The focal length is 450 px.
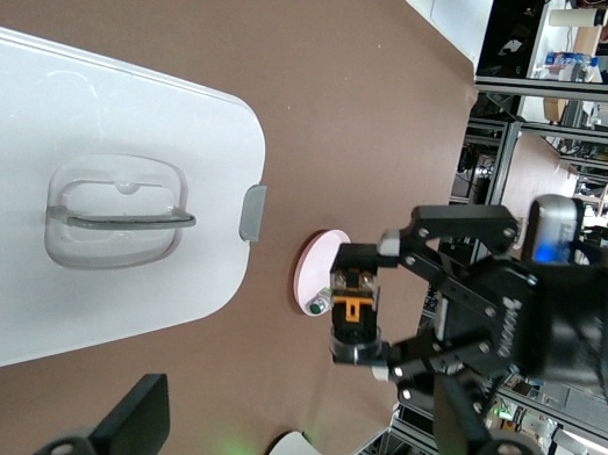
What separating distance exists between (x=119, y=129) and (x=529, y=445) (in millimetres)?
355

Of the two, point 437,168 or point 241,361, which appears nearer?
point 241,361

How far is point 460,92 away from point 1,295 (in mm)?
1264

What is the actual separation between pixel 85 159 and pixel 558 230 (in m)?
0.35

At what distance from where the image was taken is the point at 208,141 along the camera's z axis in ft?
1.44

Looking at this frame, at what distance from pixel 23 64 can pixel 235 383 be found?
0.64 metres

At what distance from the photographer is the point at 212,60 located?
60.5 centimetres

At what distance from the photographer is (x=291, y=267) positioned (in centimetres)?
85.5

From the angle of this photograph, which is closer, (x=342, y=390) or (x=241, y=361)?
(x=241, y=361)

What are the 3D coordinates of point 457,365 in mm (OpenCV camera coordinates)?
(100, 90, 288)

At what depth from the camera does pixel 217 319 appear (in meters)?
0.74

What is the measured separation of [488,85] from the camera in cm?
129.2

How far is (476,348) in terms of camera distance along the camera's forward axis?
0.28 meters

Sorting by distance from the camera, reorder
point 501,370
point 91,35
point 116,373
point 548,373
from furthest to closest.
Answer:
point 116,373
point 91,35
point 501,370
point 548,373

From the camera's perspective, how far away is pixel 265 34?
0.67 m

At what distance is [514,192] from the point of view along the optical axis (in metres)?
2.04

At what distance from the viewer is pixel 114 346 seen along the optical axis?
596 millimetres

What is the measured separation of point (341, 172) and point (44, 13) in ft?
1.89

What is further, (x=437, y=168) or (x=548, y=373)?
(x=437, y=168)

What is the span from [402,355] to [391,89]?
0.79m

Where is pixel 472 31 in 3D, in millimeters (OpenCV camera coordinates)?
(483, -561, 1261)

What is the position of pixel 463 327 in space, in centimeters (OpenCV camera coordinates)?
(10.2, 6.4, 28.3)

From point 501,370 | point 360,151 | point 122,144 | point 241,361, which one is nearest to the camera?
point 501,370
